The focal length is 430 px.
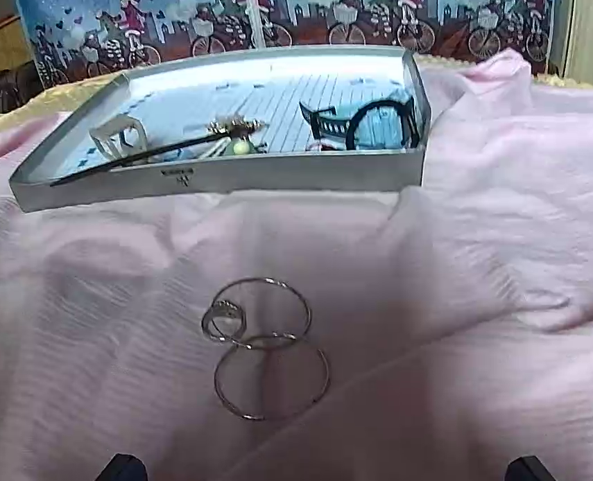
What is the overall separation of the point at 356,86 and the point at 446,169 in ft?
0.597

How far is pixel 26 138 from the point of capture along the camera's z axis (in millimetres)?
424

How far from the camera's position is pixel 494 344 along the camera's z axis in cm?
14.8

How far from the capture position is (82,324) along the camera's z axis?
176mm

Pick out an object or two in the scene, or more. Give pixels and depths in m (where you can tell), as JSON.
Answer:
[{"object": "green bead", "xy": [238, 149], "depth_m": 0.296}, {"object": "small ring", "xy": [225, 320]}, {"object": "grey tray", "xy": [222, 185], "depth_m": 0.290}, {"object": "dark hair stick", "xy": [178, 145], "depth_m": 0.317}]

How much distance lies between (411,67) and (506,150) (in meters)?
0.156

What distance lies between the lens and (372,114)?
0.967 feet

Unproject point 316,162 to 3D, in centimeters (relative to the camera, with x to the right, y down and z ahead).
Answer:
(1.2, -5.0, 26.9)

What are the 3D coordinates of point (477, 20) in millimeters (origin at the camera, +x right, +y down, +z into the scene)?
(435, -592, 921)

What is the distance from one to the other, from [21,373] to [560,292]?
24.7 cm

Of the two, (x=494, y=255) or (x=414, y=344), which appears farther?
(x=494, y=255)

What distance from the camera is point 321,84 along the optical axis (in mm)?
434

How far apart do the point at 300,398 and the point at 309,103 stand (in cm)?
31.0

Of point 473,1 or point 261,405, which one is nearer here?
point 261,405

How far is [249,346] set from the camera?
0.579ft

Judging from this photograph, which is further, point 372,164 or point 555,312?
point 372,164

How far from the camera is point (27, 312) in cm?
18.1

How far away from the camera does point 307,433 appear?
0.442 ft
